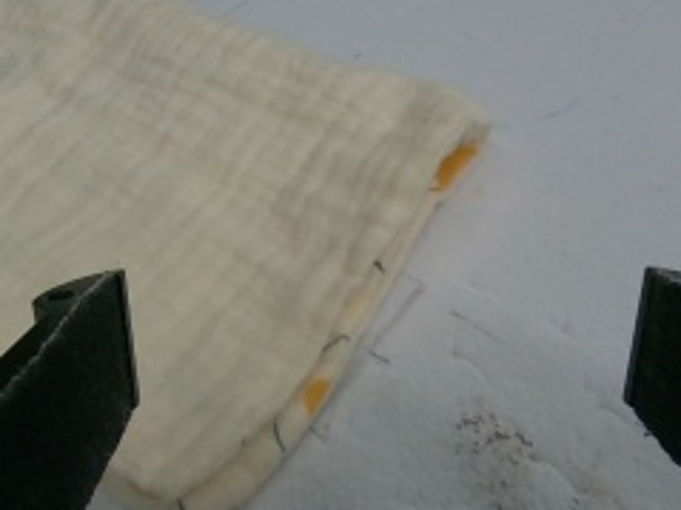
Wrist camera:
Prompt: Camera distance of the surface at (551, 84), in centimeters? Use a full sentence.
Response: In this image, the depth of the surface at (551, 84) is roughly 20.8 cm.

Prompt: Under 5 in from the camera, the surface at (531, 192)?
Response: No

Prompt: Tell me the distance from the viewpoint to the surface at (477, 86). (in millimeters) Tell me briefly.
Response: The surface at (477, 86) is at a depth of 209 mm.

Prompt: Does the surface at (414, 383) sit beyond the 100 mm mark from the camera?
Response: Yes

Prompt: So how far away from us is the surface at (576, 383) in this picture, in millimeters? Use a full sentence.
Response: Looking through the camera, the surface at (576, 383) is about 142 mm away.

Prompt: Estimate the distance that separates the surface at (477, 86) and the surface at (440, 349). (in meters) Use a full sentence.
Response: The vector from the surface at (477, 86) to the surface at (440, 349) has a length of 0.101 m.

